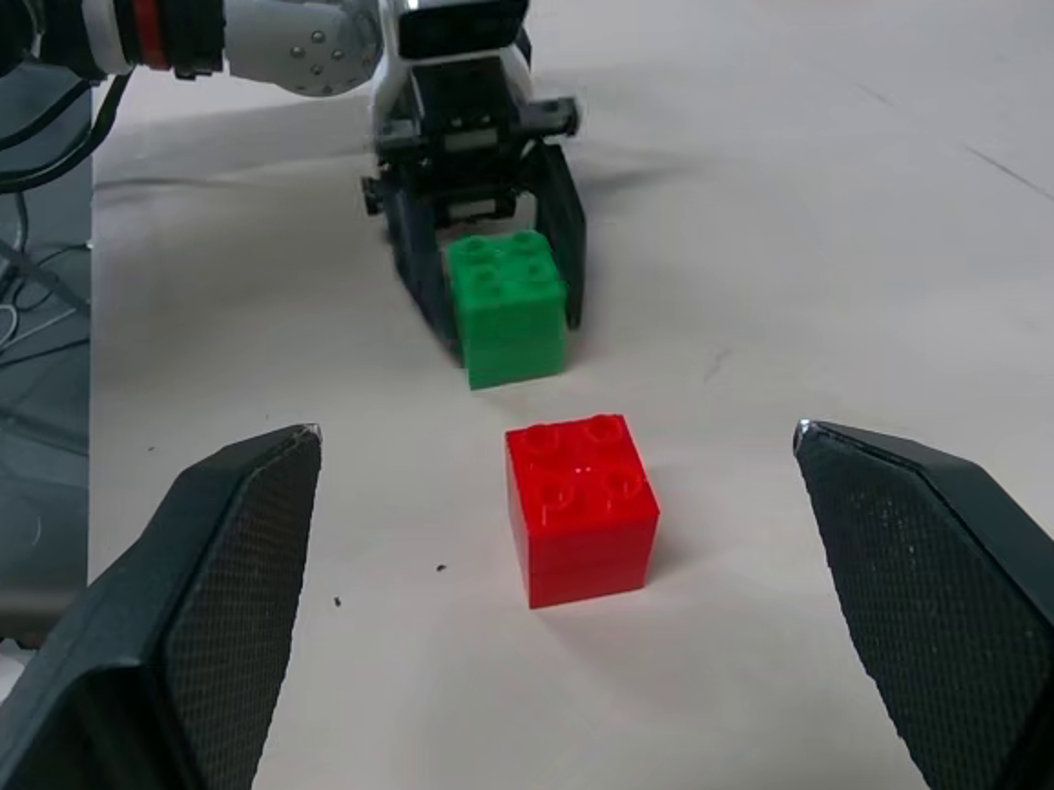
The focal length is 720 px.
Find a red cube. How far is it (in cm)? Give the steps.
Location: (582, 506)
Opposite edges: (567, 421), (600, 595)
Size in pixels = sqrt((600 - 567)^2 + (595 - 421)^2) = 177 px
Real size ≈ 4.5 cm
Depth = focal length * real size / size in pixels = 720 * 4.5 / 177 = 18.3 cm
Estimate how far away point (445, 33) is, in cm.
22.8
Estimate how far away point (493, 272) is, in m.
0.226
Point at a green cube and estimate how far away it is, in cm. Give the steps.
Location: (506, 278)
Opposite edges: (499, 237), (523, 379)
Size in pixels = sqrt((523 - 499)^2 + (379 - 237)^2) = 144 px
Real size ≈ 4.7 cm
Depth = focal length * real size / size in pixels = 720 * 4.7 / 144 = 23.5 cm
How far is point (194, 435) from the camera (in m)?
0.232
